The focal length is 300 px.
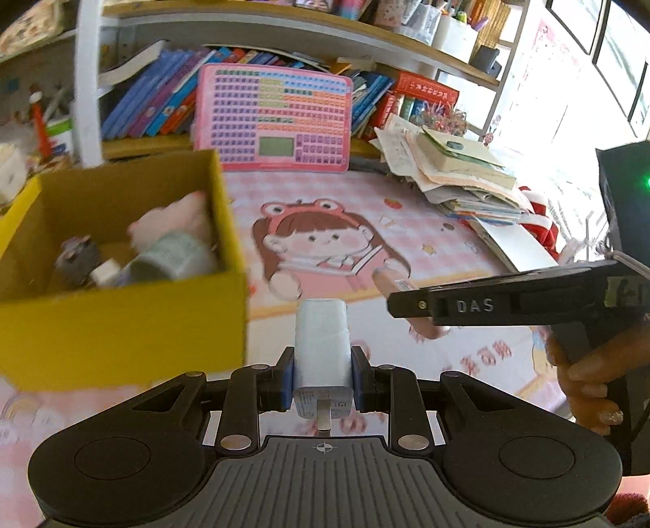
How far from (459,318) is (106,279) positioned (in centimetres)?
31.9

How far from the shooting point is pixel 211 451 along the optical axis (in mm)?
57

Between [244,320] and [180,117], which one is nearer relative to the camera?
[244,320]

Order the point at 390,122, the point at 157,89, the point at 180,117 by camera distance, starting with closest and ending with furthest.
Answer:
the point at 157,89 < the point at 180,117 < the point at 390,122

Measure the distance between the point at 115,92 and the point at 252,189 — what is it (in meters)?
0.39

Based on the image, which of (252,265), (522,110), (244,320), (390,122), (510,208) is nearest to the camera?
(244,320)

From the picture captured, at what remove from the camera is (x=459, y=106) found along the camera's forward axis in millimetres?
736

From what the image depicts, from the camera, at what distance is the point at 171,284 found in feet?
0.53

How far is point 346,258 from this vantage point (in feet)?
1.34

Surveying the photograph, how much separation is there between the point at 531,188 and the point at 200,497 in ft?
4.51

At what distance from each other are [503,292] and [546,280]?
0.83 inches

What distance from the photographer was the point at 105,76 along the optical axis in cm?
34.4

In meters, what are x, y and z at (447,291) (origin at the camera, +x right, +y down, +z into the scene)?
(0.062, 0.006, 0.148)

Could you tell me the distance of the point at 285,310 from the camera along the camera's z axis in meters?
0.32

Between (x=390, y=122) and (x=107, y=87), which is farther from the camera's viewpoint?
(x=390, y=122)

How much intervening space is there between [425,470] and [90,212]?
0.41 metres

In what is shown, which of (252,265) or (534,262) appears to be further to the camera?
(534,262)

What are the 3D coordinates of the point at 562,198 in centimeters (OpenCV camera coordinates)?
(122.6, -42.5, 118.3)

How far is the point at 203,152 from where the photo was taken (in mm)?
306

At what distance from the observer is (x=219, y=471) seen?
0.164 ft

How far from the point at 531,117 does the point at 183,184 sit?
1523 millimetres

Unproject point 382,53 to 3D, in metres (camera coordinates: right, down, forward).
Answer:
(0.159, -0.642, 0.674)

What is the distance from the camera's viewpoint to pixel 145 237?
0.28 m
